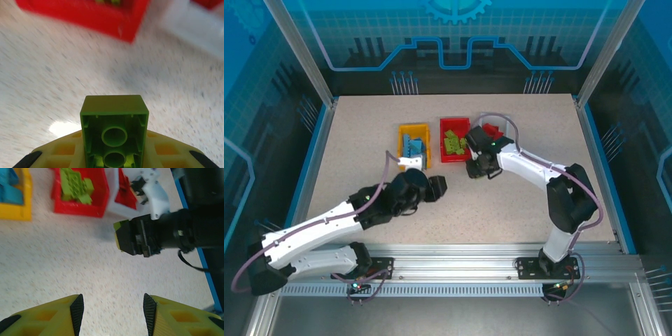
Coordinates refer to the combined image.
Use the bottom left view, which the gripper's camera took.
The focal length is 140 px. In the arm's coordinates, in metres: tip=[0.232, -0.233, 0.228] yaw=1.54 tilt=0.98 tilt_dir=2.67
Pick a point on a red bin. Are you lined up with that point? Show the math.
Red bin: pixel (77, 207)
Where the gripper would land, going straight down: (54, 303)
Offset right in the picture: about 0.009 m
Offset up in the picture: about 0.202 m
Picture right, in the arm's axes = (cos(yaw), sin(yaw)) = (cos(1.54), sin(1.54)) = (0.031, 1.000)
Picture up, in the arm's axes = (-sin(yaw), cos(yaw)) = (-1.000, 0.031)
Move = offset right * picture right + offset up * picture up = 0.009 * (0.031, 1.000) + 0.202 * (-1.000, 0.031) = (-0.202, 0.015) m
Target = tip + move = (0.232, -0.233) + (-0.202, 0.015) = (0.030, -0.218) m
Distance to move = sqrt((-0.202)^2 + 0.015^2) = 0.203 m
Lined up (within 0.02 m)? 0.203 >= 0.02, so no
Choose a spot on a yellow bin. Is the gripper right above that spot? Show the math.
Yellow bin: pixel (14, 211)
Where the gripper would land, going straight down: (54, 303)
Offset right in the picture: about -0.100 m
Offset up in the picture: about 0.151 m
Picture right, in the arm's axes = (cos(yaw), sin(yaw)) = (cos(1.54), sin(1.54)) = (0.031, 1.000)
Picture up, in the arm's axes = (-sin(yaw), cos(yaw)) = (-1.000, 0.031)
Move = offset right * picture right + offset up * picture up = -0.100 * (0.031, 1.000) + 0.151 * (-1.000, 0.031) = (-0.154, -0.095) m
Target = tip + move = (0.232, -0.233) + (-0.154, -0.095) = (0.078, -0.328) m
Distance to move = sqrt((-0.154)^2 + (-0.095)^2) = 0.181 m
Lined up (within 0.02 m)? 0.181 >= 0.02, so no
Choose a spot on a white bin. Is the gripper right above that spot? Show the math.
White bin: pixel (112, 197)
Where the gripper would land, going straight down: (54, 303)
Offset right in the picture: about 0.091 m
Offset up in the picture: about 0.257 m
Picture right, in the arm's axes = (cos(yaw), sin(yaw)) = (cos(1.54), sin(1.54)) = (0.031, 1.000)
Picture up, in the arm's axes = (-sin(yaw), cos(yaw)) = (-1.000, 0.031)
Move = offset right * picture right + offset up * picture up = 0.091 * (0.031, 1.000) + 0.257 * (-1.000, 0.031) = (-0.254, 0.099) m
Target = tip + move = (0.232, -0.233) + (-0.254, 0.099) = (-0.022, -0.134) m
Distance to move = sqrt((-0.254)^2 + 0.099^2) = 0.273 m
Lined up (within 0.02 m)? 0.273 >= 0.02, so no
